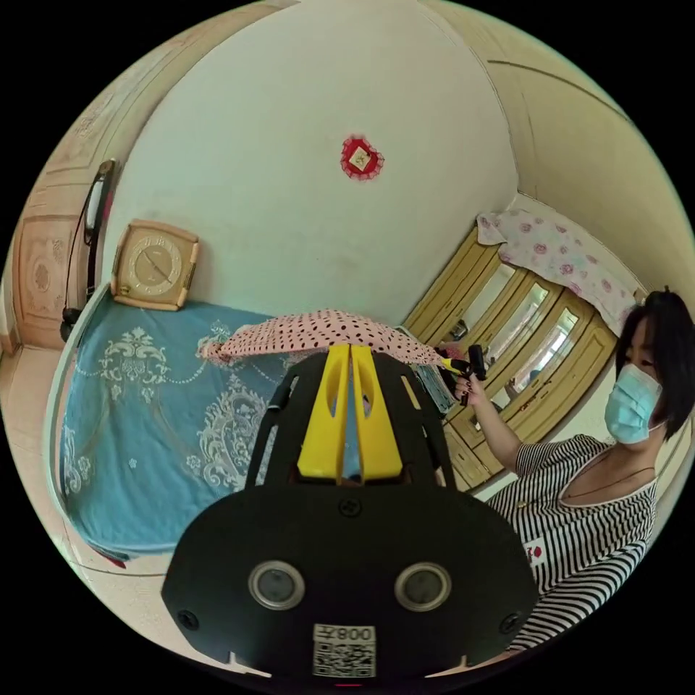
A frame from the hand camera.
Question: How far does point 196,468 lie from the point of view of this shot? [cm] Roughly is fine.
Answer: 36 cm

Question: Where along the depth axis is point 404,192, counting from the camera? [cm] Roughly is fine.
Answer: 99 cm

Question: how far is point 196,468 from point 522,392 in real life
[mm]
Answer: 2001 mm

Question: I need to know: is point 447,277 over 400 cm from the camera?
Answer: no

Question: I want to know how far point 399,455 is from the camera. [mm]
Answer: 66 mm

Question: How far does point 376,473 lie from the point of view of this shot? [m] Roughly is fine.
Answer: 0.06 m

